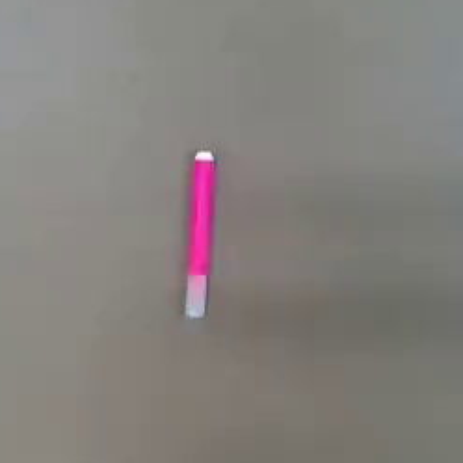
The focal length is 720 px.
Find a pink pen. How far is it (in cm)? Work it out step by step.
Location: (203, 162)
Endpoints: (195, 317), (206, 152)
Apparent size = √((206 - 195)² + (317 - 152)²) = 165 px
Real size ≈ 13.4 cm
Depth = focal length × real size / apparent size = 720 × 13.4 / 165 = 58.5 cm
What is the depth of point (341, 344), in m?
0.60
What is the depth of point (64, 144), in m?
0.57
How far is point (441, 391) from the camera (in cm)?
61.0
